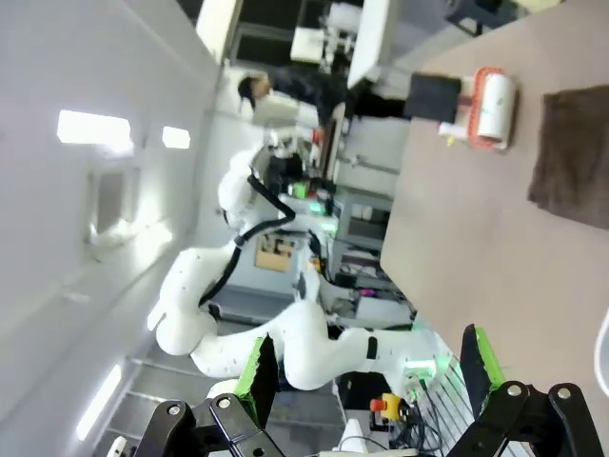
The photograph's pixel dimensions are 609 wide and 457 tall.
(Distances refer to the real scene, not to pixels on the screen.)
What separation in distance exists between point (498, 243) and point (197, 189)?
578.8 cm

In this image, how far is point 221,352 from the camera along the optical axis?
0.75m

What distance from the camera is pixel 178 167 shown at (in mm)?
4487

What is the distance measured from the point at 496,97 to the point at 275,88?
2044 mm

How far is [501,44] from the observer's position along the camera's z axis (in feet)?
1.55

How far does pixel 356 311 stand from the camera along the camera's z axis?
239.0 cm

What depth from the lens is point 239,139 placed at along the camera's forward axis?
5692 millimetres

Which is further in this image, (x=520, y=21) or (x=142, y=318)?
(x=142, y=318)

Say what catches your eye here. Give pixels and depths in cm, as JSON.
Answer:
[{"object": "cloth", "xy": [576, 157], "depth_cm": 30.8}]

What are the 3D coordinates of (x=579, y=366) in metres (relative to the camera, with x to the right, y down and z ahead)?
(0.299, 0.136, 0.266)

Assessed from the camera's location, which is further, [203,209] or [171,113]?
[203,209]

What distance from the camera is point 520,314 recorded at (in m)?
0.39

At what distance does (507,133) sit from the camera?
1.465 ft

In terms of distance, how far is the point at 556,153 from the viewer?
0.34 m

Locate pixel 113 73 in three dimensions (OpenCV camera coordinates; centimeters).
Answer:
(-145.3, -129.1, 223.5)

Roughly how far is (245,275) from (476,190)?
521.6cm

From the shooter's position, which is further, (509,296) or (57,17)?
(57,17)

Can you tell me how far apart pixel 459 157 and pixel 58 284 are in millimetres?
2471
